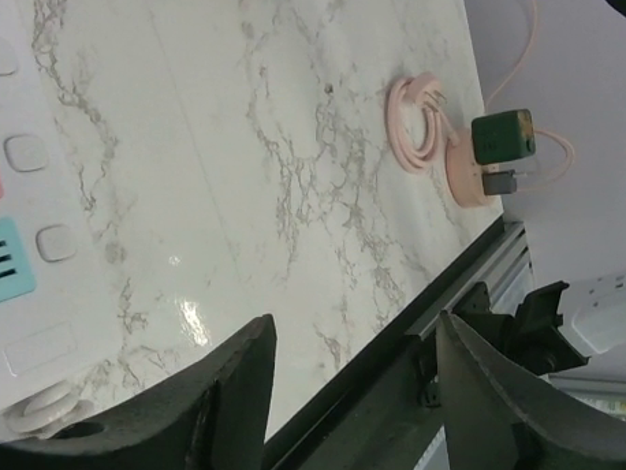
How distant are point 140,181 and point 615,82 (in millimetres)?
654

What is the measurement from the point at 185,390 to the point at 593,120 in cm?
78.5

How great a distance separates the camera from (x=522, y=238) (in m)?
0.84

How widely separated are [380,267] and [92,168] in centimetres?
29.0

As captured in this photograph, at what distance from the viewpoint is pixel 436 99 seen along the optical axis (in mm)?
557

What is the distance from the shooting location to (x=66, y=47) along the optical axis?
29.8 centimetres

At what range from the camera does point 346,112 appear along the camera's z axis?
1.608ft

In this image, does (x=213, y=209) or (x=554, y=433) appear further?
(x=213, y=209)

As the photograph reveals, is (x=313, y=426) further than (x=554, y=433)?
Yes

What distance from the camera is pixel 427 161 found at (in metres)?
0.58

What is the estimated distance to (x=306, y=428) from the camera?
42.4cm

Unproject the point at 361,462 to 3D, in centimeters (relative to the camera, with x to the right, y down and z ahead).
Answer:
(4.3, 20.2, 46.5)

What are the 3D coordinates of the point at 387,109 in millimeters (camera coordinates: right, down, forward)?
(76, -127, 544)

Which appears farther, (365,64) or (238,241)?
(365,64)

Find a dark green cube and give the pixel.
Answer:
(505, 137)

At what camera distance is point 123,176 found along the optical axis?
317 mm

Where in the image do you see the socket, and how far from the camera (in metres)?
(23,198), 0.246 metres

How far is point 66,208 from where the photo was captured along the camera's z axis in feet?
0.85

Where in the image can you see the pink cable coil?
(420, 123)

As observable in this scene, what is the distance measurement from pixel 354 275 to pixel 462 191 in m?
0.23
